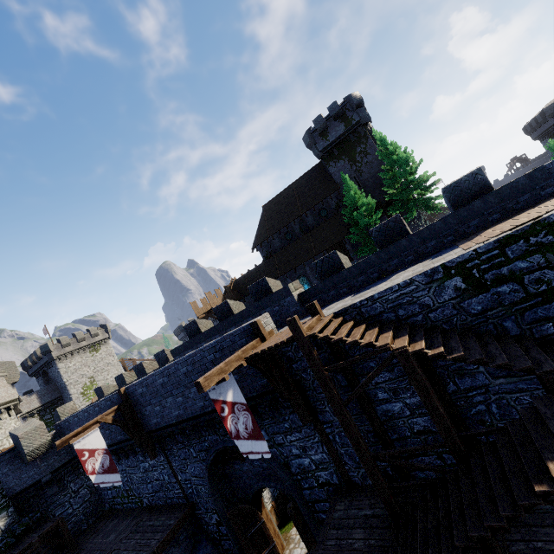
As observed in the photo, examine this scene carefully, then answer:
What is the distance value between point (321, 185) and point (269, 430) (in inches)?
1271

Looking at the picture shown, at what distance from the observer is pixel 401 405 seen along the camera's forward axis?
8766 millimetres

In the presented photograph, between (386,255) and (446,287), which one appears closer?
(446,287)

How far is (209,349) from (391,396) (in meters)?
7.06

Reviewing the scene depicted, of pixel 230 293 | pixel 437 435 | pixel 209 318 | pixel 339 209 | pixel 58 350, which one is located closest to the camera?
pixel 437 435

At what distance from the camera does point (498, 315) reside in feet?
23.7

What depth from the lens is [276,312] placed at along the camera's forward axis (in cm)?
1398

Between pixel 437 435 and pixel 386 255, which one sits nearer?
pixel 437 435

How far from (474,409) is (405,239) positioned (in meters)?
6.16

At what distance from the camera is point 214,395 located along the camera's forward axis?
779 centimetres

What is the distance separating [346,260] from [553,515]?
976 centimetres

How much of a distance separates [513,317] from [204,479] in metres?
15.0

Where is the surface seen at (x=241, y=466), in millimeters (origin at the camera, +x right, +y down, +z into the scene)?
(-1759, 9490, 13898)

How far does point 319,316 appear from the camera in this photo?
9.24 metres

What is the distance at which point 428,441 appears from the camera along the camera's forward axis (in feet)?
28.1

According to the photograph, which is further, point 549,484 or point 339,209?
point 339,209

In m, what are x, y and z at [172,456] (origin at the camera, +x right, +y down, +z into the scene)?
(-5.56, 9.58, 14.77)

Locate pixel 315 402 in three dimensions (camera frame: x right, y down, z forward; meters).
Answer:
(1.41, 4.59, 10.16)

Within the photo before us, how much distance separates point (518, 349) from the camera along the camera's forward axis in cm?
631

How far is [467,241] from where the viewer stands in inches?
355

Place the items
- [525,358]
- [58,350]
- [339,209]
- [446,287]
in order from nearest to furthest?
[525,358], [446,287], [339,209], [58,350]

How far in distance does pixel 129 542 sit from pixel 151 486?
8.06ft

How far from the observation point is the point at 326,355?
9633mm
